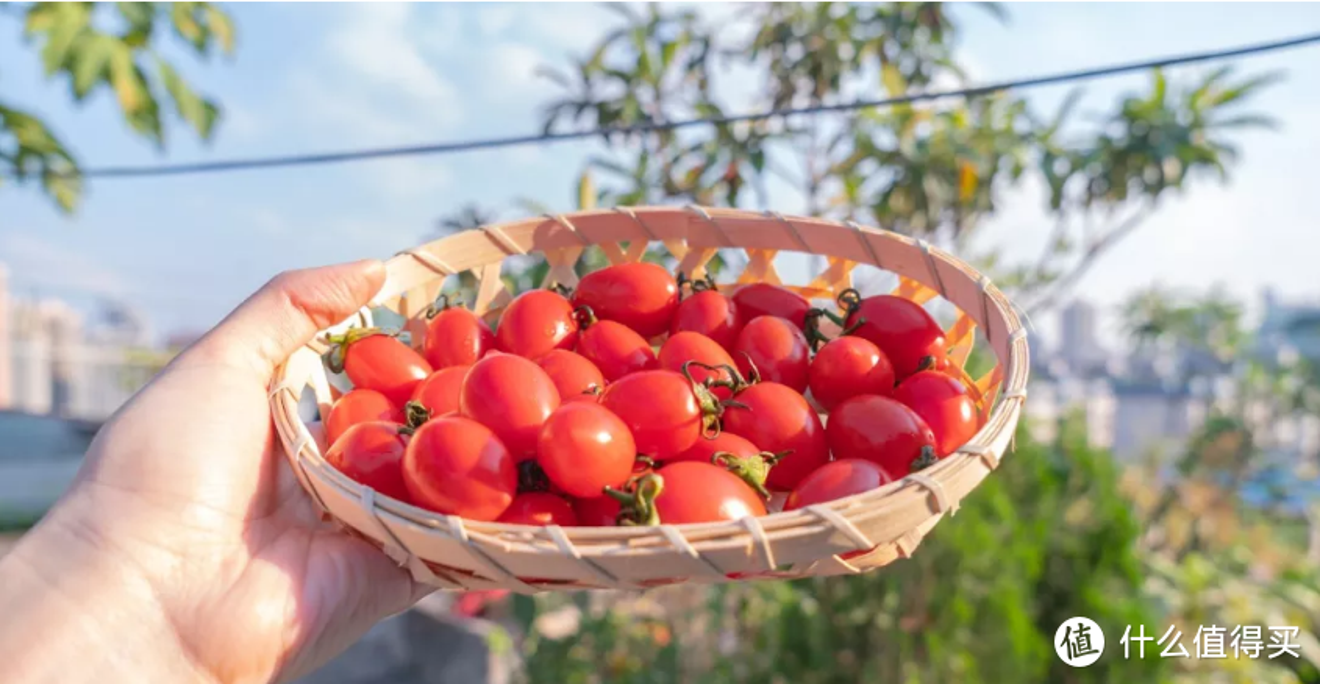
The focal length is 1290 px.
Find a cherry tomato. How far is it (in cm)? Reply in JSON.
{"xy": [703, 495], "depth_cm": 34.6}
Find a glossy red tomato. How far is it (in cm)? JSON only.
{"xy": [460, 469], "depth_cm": 34.1}
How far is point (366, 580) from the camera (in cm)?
39.7
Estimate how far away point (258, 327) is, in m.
0.40
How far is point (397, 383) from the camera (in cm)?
43.1
